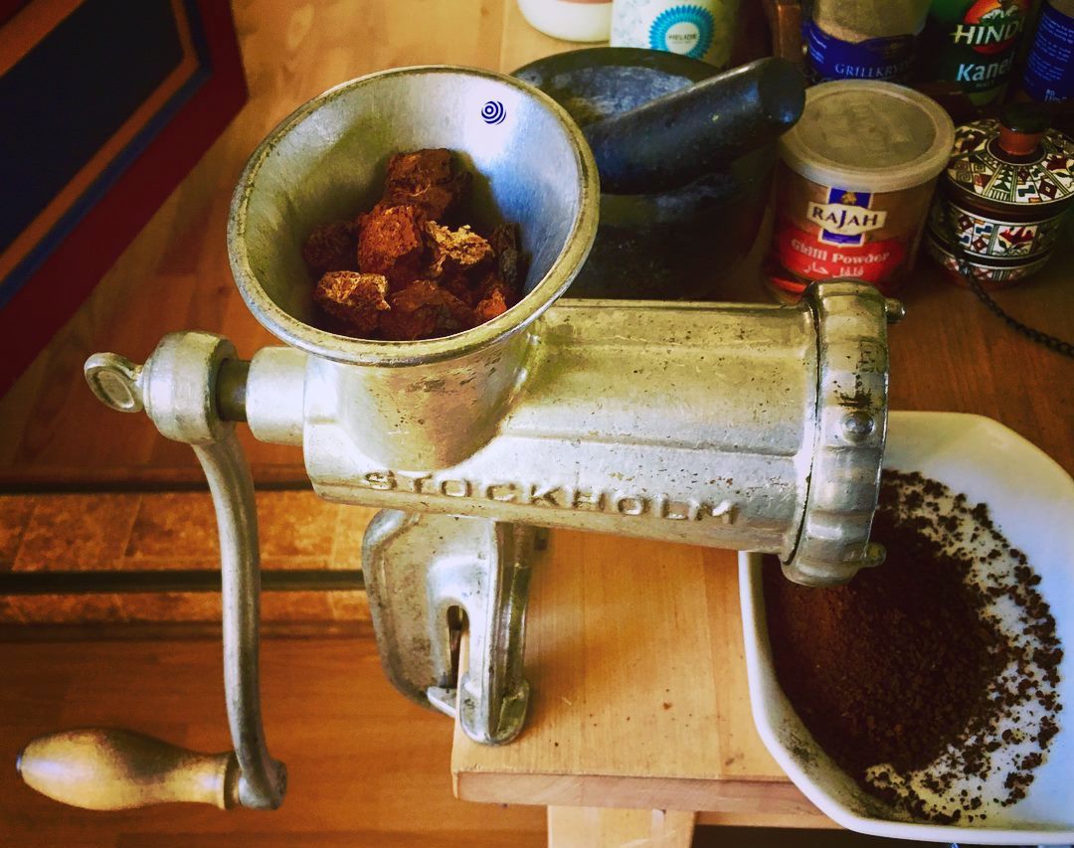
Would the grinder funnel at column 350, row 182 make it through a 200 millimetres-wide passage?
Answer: yes
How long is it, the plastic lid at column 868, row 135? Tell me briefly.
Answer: 66 millimetres, roughly.
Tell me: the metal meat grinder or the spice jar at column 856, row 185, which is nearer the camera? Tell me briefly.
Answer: The metal meat grinder is the nearer one.
